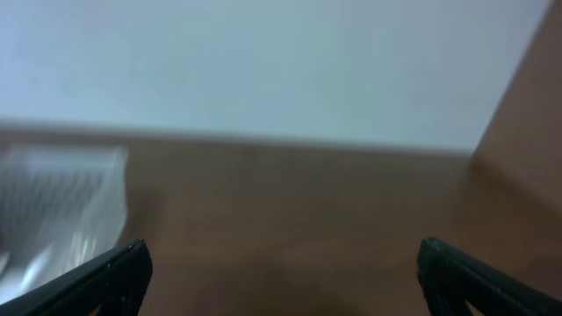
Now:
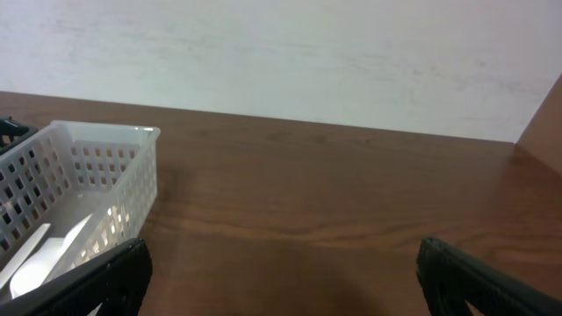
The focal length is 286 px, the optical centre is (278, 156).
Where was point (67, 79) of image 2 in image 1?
[30, 104]
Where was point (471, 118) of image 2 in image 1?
[431, 130]
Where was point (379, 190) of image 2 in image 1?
[348, 204]
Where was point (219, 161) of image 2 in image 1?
[191, 183]
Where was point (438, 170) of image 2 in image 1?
[403, 181]
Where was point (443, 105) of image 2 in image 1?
[404, 120]
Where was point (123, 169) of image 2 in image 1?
[89, 195]
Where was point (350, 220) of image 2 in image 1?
[321, 234]
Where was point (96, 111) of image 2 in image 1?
[62, 137]
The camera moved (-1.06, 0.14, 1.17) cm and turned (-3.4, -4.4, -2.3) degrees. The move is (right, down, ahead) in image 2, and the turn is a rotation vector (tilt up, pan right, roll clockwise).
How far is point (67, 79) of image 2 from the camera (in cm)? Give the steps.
Same point in image 1: (30, 104)
Lens distortion: small
Corrected for the turn = (30, 104) rotated by (3.4, 4.4, 2.3) degrees = (66, 81)
Shift in y = 81 - 79 = 2 px, too small to triangulate
Depth ≈ 58.3 cm
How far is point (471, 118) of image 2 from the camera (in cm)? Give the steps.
Same point in image 1: (431, 130)
Lens distortion: small
Corrected for the turn = (431, 130) rotated by (3.4, 4.4, 2.3) degrees = (463, 118)
Shift in x = 463 - 471 = -8 px, too small to triangulate
Depth ≈ 61.2 cm
